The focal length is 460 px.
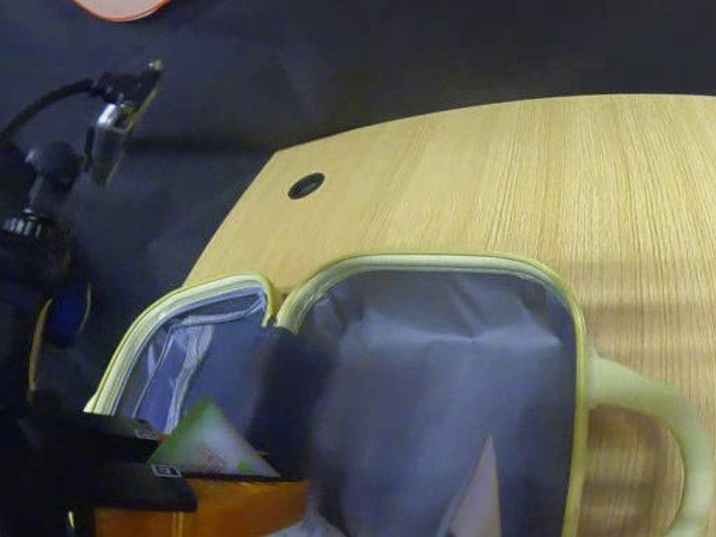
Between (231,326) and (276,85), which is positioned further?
(276,85)

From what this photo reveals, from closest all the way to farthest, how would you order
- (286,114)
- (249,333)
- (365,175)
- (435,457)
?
1. (435,457)
2. (249,333)
3. (365,175)
4. (286,114)

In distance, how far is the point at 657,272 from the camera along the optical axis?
0.278 m

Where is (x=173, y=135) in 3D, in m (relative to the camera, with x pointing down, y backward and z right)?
(-0.273, -0.716, -0.325)

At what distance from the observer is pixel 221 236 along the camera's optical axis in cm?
64.1

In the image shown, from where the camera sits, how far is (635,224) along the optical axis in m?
0.318

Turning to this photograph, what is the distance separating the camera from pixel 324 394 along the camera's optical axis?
0.326 metres

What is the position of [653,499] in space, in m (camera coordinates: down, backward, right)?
(0.139, -0.180, 0.160)

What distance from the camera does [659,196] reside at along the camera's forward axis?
326 mm

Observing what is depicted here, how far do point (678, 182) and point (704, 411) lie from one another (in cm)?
24.2

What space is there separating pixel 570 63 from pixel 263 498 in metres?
0.561

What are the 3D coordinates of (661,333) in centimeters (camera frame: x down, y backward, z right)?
(4.0, -24.5, 19.5)

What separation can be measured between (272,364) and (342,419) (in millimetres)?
68

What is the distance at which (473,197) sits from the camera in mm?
429

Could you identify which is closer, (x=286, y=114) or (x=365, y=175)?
(x=365, y=175)

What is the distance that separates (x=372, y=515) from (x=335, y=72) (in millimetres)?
567

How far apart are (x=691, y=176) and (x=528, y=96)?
26.2 centimetres

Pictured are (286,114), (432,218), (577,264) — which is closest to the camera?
(577,264)

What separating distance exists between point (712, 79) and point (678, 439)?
0.507m

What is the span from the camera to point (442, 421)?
0.274m

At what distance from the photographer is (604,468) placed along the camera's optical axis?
0.681ft

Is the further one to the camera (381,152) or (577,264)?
(381,152)

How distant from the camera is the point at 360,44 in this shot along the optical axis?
1.649 ft
